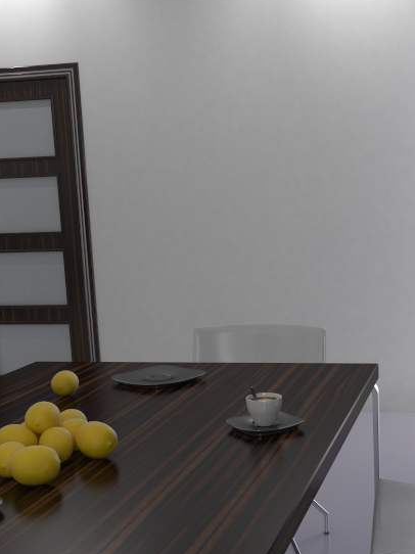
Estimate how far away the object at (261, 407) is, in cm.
205.3
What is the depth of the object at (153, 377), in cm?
260.6
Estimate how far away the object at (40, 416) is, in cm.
189.1
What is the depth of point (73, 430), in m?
1.892
